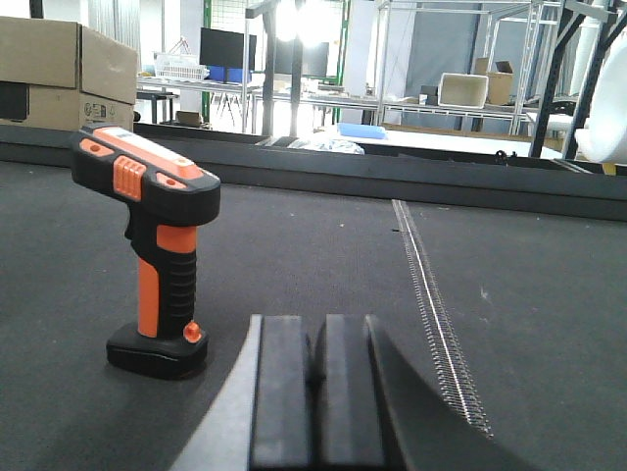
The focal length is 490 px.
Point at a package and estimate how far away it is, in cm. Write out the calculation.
Location: (71, 76)
Opposite edges: (62, 130), (70, 23)
Size in the image = sqrt((70 - 62)^2 + (130 - 23)^2) = 107 px
True size: about 21.5 cm
Distance from the camera = focal length * true size / size in the image = 490 * 21.5 / 107 = 98.5 cm
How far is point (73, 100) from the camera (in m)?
1.020
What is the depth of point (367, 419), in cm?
8.5
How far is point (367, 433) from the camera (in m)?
0.082
